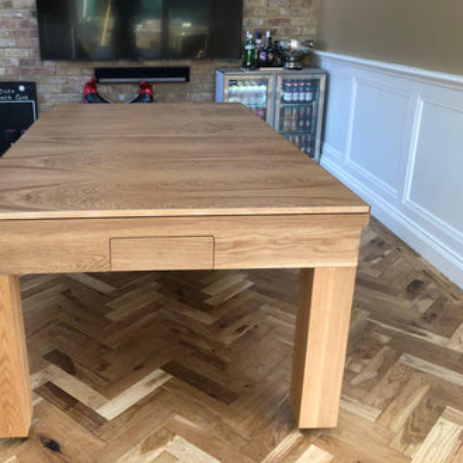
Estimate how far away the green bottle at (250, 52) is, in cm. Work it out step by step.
Endpoints: (251, 31), (249, 69)
True span ≈ 32.6 cm
Span in the image = √((251 - 249)² + (69 - 31)²) = 38 px
Focal length ≈ 530 px
Depth = focal length × true span / span in the image = 530 × 32.6 / 38 = 454.7 cm
